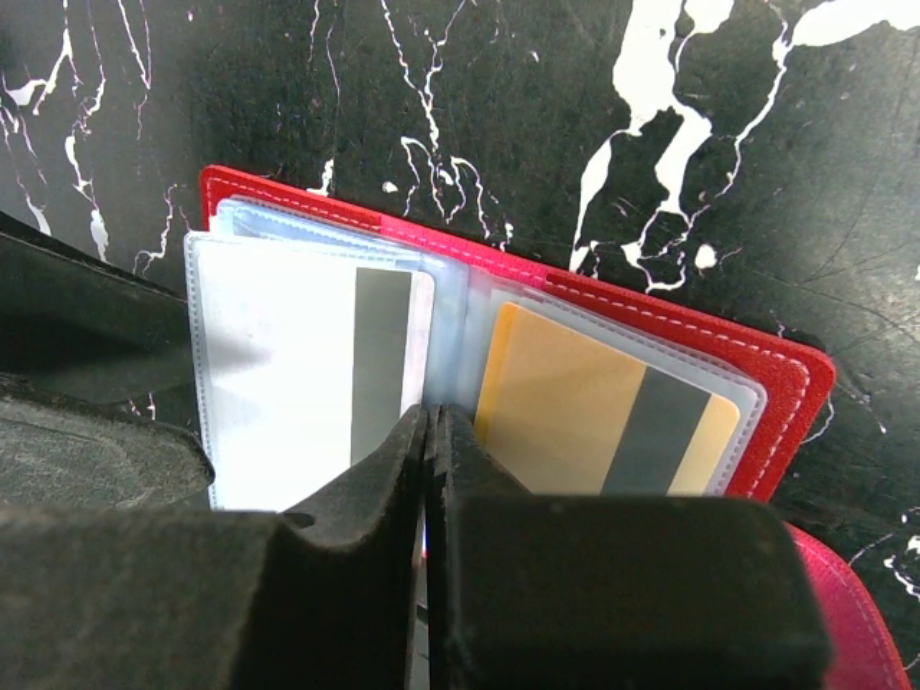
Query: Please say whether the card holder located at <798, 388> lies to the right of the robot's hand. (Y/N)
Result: Y
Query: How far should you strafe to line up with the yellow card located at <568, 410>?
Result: For the yellow card located at <568, 410>: 3.1 cm right.
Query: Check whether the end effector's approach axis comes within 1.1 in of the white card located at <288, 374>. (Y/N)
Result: N
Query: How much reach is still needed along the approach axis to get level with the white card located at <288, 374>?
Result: Close to 1.1 cm.
